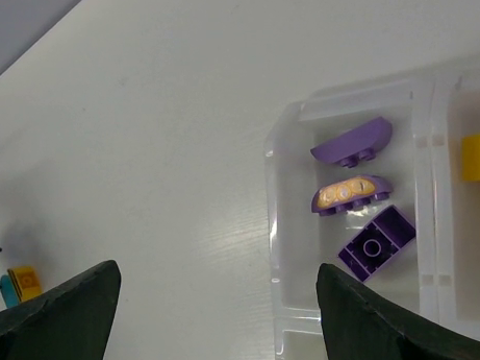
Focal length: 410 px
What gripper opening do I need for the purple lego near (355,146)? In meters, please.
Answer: 0.025
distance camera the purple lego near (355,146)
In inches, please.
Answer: 12.9
